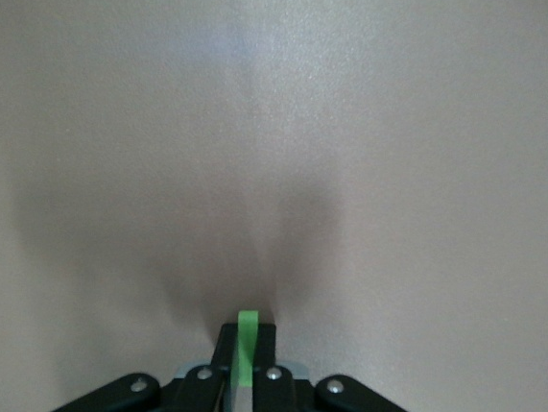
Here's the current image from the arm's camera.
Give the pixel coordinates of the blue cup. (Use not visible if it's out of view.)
not visible
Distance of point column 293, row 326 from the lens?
0.157 meters.
